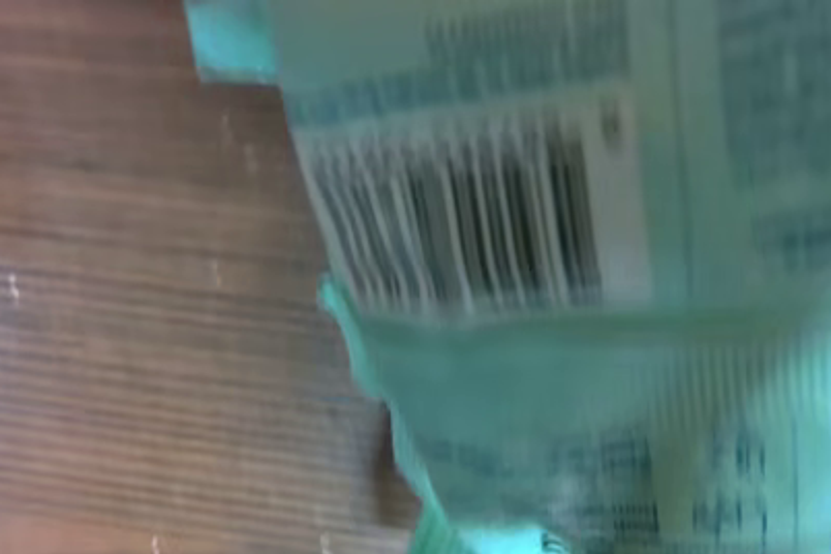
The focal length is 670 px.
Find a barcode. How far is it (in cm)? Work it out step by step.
Pixel: (462, 236)
Opposite edges: (448, 139), (464, 314)
Span in pixels = sqrt((464 - 448)^2 + (314 - 139)^2) = 176 px
Real span: about 1.5 cm
Depth = focal length * real span / span in pixels = 670 * 1.5 / 176 = 5.7 cm
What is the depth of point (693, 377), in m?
0.06
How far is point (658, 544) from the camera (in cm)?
6.8
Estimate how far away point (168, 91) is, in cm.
7.6
